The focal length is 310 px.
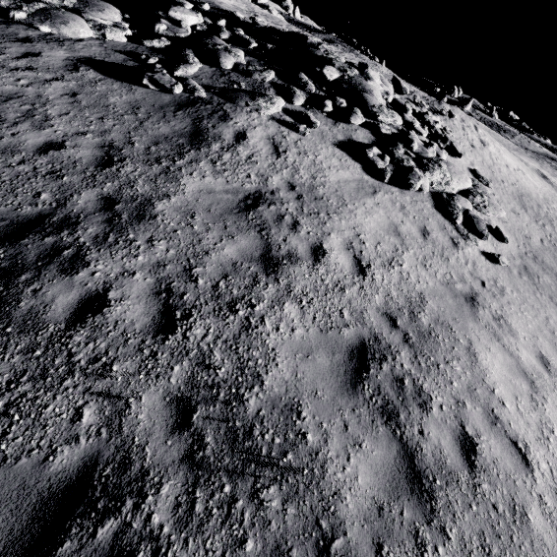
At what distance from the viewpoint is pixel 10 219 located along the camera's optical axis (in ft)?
17.2

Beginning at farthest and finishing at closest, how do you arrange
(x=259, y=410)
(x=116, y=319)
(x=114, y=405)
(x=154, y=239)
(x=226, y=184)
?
(x=226, y=184) → (x=154, y=239) → (x=116, y=319) → (x=259, y=410) → (x=114, y=405)

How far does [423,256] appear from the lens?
8159 mm

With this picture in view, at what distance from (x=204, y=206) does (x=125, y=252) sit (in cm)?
195

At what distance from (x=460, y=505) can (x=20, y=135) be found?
9.84 metres

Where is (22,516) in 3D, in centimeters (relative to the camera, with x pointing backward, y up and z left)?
(-304, -216, 233)

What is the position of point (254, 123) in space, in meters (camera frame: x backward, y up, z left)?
(-9.06, 4.52, 0.69)

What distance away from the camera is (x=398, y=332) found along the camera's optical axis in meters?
5.99

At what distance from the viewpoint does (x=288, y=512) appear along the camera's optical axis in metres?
3.52

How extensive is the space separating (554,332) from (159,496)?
384 inches

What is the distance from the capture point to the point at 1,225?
16.8 ft

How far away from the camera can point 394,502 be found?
12.6 feet

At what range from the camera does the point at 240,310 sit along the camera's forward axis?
5153mm

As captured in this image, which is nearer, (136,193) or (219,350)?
(219,350)

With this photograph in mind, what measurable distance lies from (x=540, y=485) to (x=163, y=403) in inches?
219

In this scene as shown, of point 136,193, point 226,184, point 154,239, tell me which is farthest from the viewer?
point 226,184

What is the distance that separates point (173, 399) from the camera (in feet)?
13.2

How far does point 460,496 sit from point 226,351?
364 cm

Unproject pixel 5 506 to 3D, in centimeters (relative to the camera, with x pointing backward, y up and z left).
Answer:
(-306, -208, 249)

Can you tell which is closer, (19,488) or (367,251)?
(19,488)

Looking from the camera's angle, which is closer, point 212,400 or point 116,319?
point 212,400

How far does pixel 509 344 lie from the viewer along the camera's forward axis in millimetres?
6957

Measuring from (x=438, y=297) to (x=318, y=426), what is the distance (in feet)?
15.3
